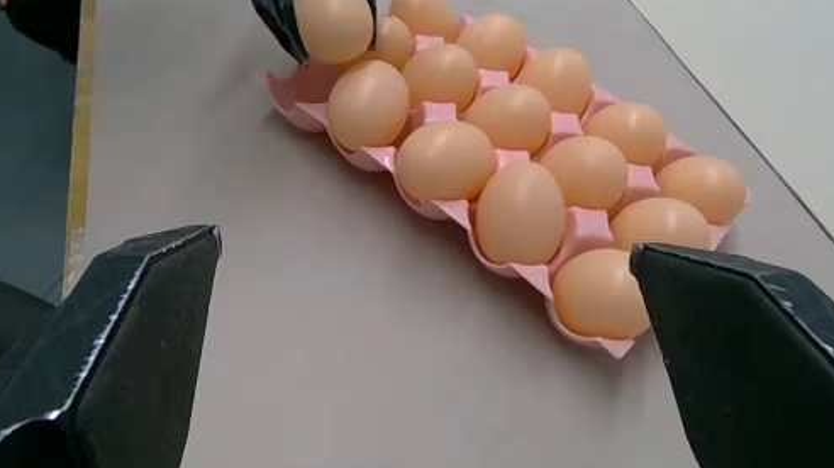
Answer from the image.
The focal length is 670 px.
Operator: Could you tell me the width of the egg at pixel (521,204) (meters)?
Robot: 0.037 m
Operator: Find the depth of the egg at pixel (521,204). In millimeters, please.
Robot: 283 mm
